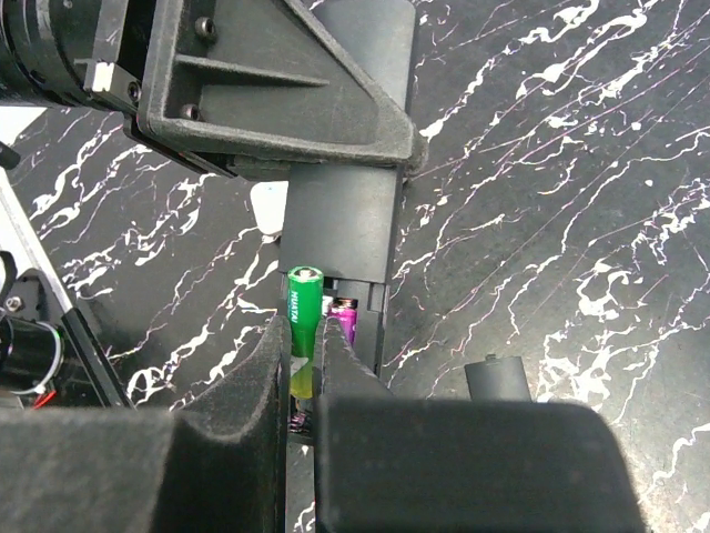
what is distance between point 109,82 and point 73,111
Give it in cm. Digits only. 49.4
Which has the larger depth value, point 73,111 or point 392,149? point 73,111
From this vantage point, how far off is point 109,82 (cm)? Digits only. 13.9
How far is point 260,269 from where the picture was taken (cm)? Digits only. 41.1
